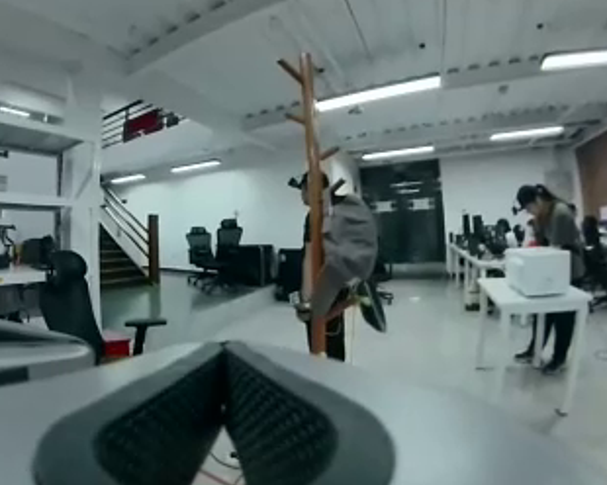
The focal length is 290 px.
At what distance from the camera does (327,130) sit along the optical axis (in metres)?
4.668

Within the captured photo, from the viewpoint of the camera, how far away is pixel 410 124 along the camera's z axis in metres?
4.626

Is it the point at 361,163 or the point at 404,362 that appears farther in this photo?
the point at 361,163

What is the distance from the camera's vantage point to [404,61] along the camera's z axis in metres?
2.706

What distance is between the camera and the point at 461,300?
176.33 inches

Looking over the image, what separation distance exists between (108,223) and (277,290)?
3.483 metres

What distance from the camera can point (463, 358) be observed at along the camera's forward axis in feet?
8.904

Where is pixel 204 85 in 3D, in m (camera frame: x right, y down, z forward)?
(-1.031, -1.726, 2.805)

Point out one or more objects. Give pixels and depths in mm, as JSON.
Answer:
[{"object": "coat stand", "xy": [316, 206], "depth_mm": 700}, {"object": "grey garment", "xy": [351, 241], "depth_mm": 621}]

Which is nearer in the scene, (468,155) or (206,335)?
(206,335)

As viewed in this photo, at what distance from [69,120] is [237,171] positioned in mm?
3561

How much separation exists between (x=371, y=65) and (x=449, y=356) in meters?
2.937

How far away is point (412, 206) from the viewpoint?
5996mm

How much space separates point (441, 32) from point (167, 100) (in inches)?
107.00

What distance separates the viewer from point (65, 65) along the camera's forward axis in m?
1.656

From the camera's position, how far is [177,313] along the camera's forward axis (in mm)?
3382

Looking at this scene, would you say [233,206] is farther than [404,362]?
Yes

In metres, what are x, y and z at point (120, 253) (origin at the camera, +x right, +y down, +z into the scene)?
(-3.261, 0.288, 4.695)
